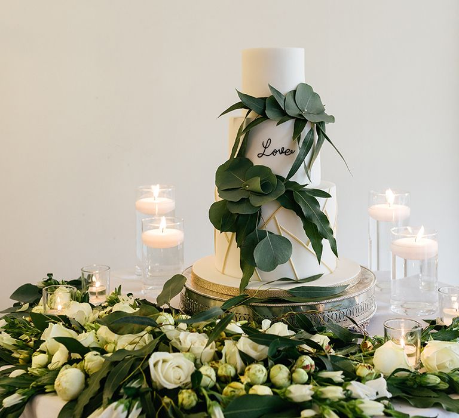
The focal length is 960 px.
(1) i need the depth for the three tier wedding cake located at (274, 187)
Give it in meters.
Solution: 1.827m
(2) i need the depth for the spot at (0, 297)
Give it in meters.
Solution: 3.075m
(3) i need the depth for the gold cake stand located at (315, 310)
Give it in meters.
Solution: 1.777m
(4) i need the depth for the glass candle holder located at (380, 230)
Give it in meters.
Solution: 2.298m
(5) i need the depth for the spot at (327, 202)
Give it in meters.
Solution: 1.907m
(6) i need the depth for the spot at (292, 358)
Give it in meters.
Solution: 1.549m
